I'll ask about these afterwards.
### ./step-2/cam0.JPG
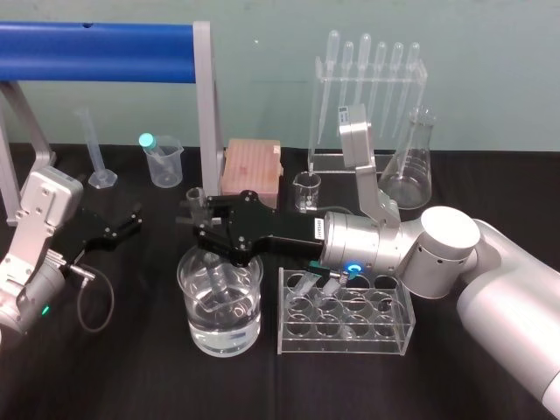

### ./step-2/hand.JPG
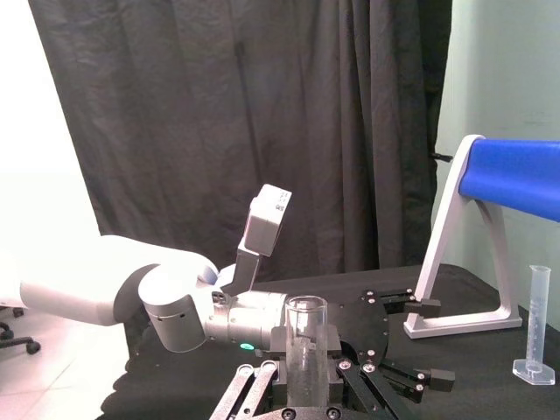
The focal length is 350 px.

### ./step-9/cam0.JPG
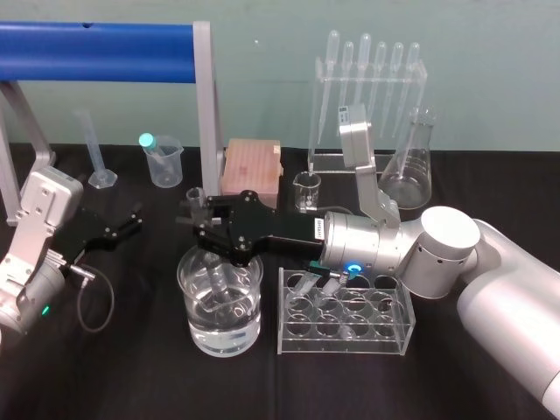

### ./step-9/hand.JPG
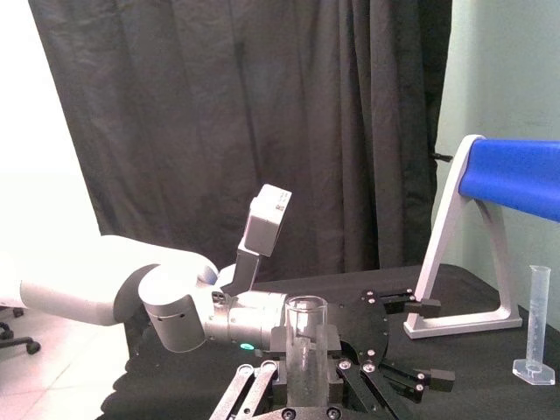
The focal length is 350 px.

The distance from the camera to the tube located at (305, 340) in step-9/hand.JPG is 0.14 m.
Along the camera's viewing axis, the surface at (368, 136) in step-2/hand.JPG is 0.92 m out.
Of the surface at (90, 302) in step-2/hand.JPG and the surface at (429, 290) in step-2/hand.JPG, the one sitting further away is the surface at (429, 290) in step-2/hand.JPG.
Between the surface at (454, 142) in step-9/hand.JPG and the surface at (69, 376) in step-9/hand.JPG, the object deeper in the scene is the surface at (69, 376) in step-9/hand.JPG.
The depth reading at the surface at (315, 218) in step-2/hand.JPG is 1.15 m.
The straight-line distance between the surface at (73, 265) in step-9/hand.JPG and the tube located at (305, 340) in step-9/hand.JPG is 0.34 m.
